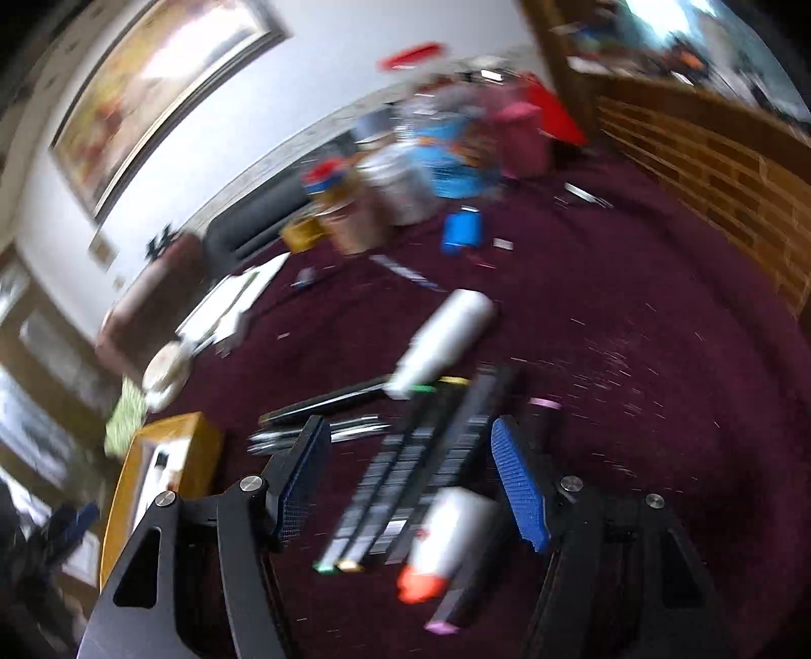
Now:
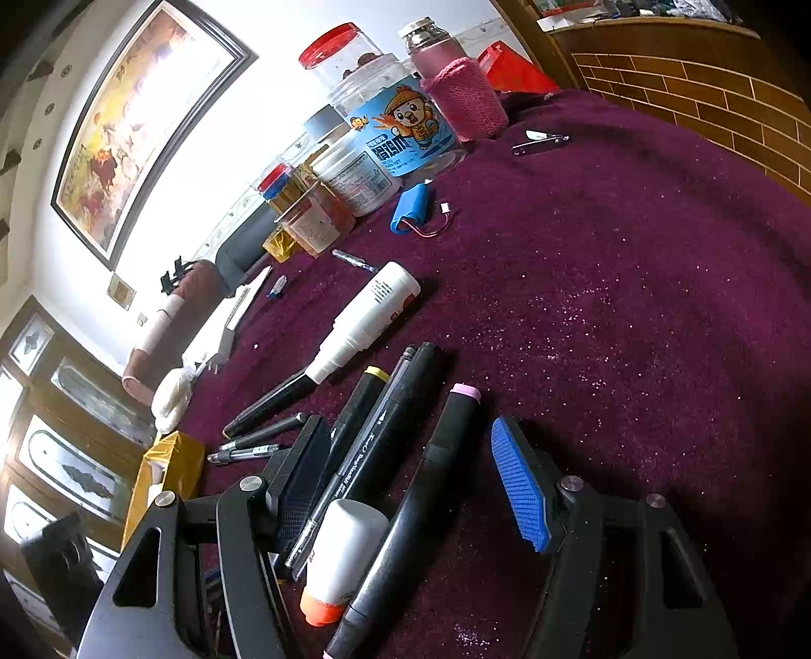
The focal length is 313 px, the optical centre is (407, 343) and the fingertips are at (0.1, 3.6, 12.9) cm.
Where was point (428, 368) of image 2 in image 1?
[510, 385]
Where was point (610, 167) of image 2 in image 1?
[641, 242]
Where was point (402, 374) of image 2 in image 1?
[490, 389]
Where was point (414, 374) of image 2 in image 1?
[503, 389]
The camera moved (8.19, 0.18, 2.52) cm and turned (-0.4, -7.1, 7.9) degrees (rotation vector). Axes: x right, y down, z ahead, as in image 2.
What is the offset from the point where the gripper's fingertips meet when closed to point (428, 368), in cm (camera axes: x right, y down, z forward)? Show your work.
In image 1: (510, 385)
Lens distortion: small
Corrected for the turn = (510, 385) rotated by (0.4, 7.1, -7.9) degrees = (560, 367)
Shift in x = 560 - 428 = 132 px
Pixels from centre = 560 - 407 = 153 px
Depth = (focal length · move right - pixels from centre · move ahead) / shift = (313 · 8.19 - 153 · 2.52) / 132 = (2563.47 - 385.56) / 132 = 2177.91 / 132 = 16.5 cm
Right of the camera = (x - centre x) · depth / focal length = (428 - 407) · 16.5 / 313 = 1.1 cm
Down from the camera = (y - centre y) · depth / focal length = (368 - 343) · 16.5 / 313 = 1.3 cm
From the fingertips = (right, down, depth) - fingertips = (1.1, 1.3, 16.5) - (0.1, 3.6, 12.9) = (1.0, -2.3, 3.6) cm
Is that point where the fingertips would close? no
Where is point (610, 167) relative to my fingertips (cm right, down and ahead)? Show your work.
In image 1: (641, 242)
Lens distortion: too large to triangulate
Depth ≈ 16.5 cm
Right of the camera ≈ 14.9 cm
Down from the camera ≈ -12.9 cm
From the fingertips = (right, down, depth) - fingertips = (14.9, -12.9, 16.5) - (0.1, 3.6, 12.9) = (14.8, -16.5, 3.6) cm
Is that point where the fingertips would close? no
